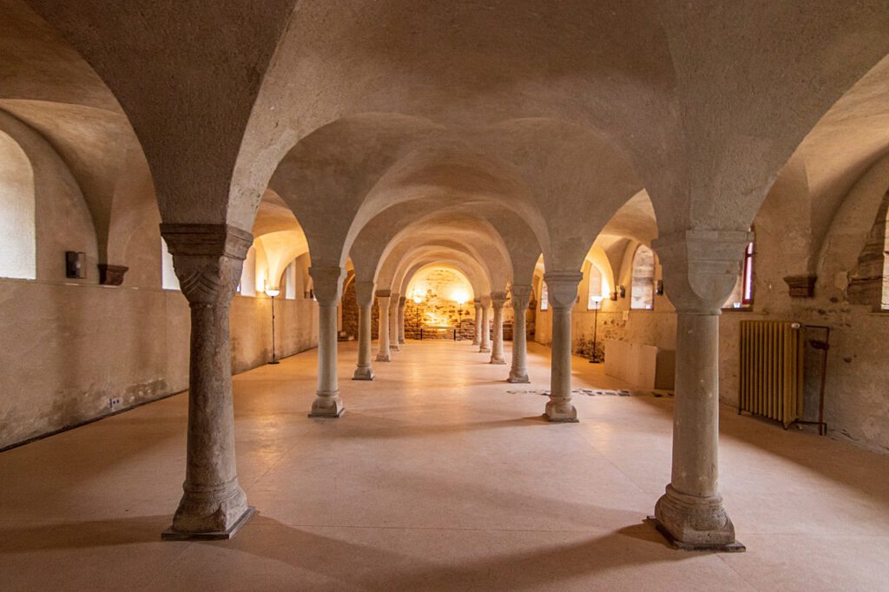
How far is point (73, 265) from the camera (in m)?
6.141
